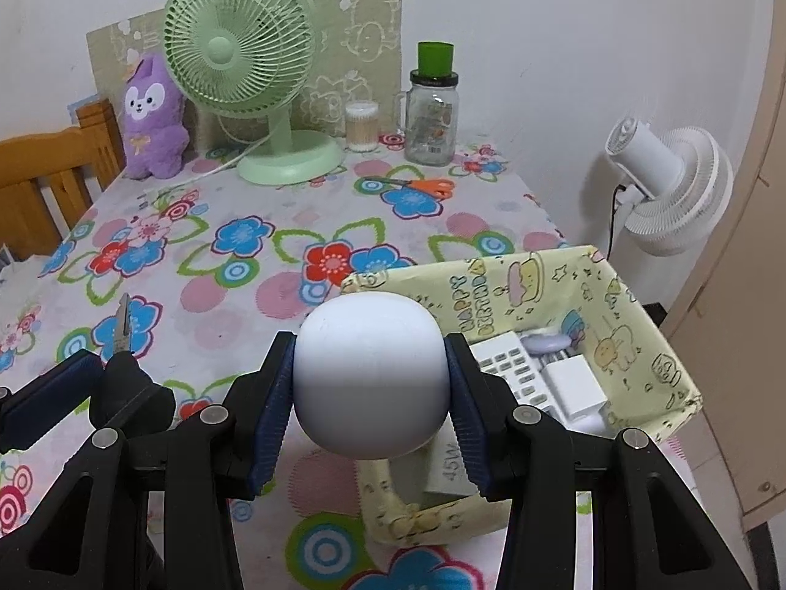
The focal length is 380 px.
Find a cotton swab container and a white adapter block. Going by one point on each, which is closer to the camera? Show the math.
Cotton swab container: pixel (362, 127), depth ≈ 59.0 cm
White adapter block: pixel (575, 383), depth ≈ 23.4 cm
Compare the depths: 23.4 < 59.0
Answer: white adapter block
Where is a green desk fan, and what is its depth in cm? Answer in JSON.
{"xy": [239, 67], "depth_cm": 38.8}
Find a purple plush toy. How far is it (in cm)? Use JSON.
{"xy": [153, 122], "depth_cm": 52.4}
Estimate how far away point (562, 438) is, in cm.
6.6
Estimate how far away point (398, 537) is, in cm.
11.6
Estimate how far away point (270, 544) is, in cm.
18.0
